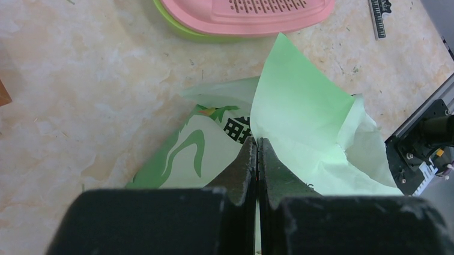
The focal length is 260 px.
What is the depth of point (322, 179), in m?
0.22
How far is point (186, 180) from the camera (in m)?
0.35
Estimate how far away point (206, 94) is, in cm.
38.0
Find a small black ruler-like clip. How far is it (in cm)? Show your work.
Pixel: (379, 3)
Edge pixels: (370, 8), (391, 4)
Span in pixels = √((391 − 370)² + (8 − 4)²) = 21 px
True span ≈ 4.7 cm
Distance from the camera = focal length × true span ÷ span in pixels = 260 × 4.7 ÷ 21 = 58.2 cm
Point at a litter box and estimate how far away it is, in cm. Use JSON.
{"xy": [268, 1], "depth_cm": 35.0}
